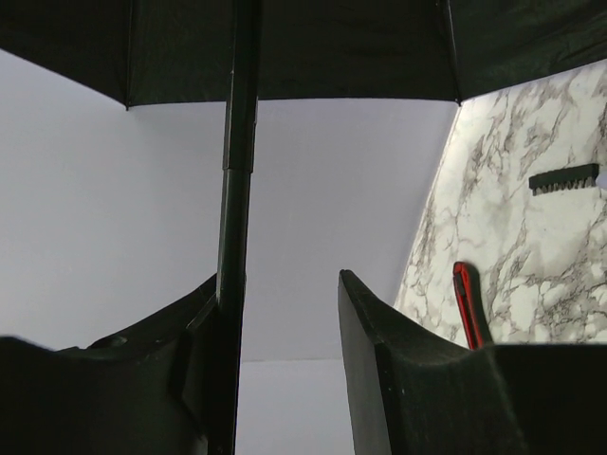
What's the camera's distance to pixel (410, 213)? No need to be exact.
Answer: About 67 centimetres
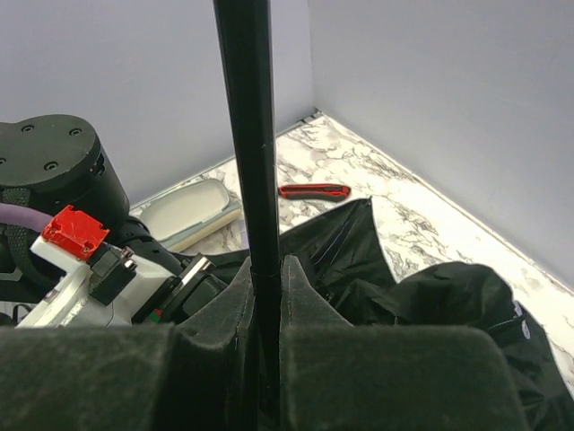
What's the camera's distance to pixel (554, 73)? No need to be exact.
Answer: About 44 centimetres
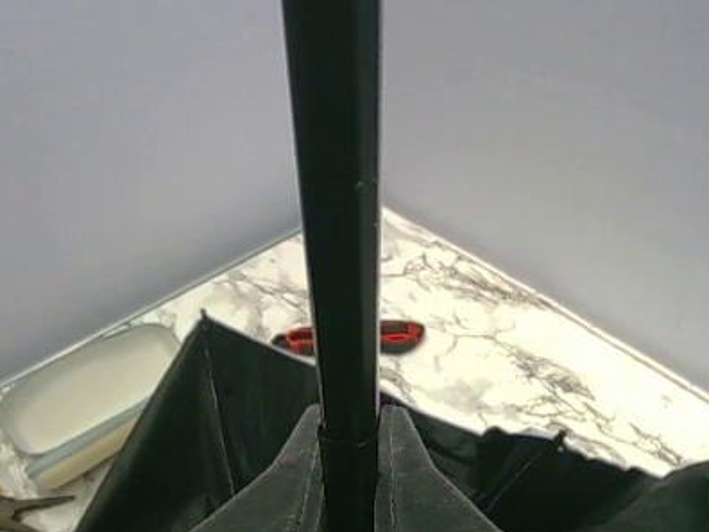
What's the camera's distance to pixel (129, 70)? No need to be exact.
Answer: About 76 centimetres
